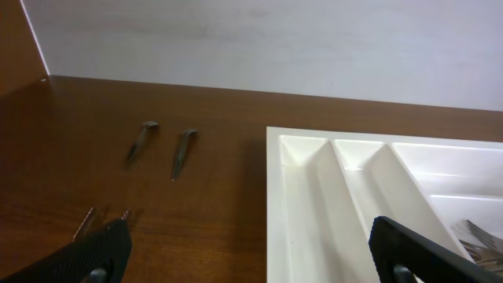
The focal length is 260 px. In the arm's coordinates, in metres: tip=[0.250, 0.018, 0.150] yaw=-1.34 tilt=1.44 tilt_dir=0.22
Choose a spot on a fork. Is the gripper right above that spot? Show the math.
Fork: pixel (490, 240)
Where the gripper would land: below the picture
Offset right in the picture ≈ 0.279 m
Offset up in the picture ≈ 0.117 m
Picture right, in the arm's axes = (cos(yaw), sin(yaw)) = (cos(-1.34), sin(-1.34)) = (0.229, -0.973)
Picture up, in the arm's axes = (-sin(yaw), cos(yaw)) = (0.973, 0.229)
Move = offset right × picture right + offset up × picture up = 0.279 × (0.229, -0.973) + 0.117 × (0.973, 0.229) = (0.178, -0.245) m
New position = tip + move = (0.250, 0.018) + (0.178, -0.245) = (0.428, -0.227) m
Length of the move = √(0.178² + (-0.245)²) = 0.303 m
Lined up (within 0.02 m)? 0.303 ≥ 0.02, so no
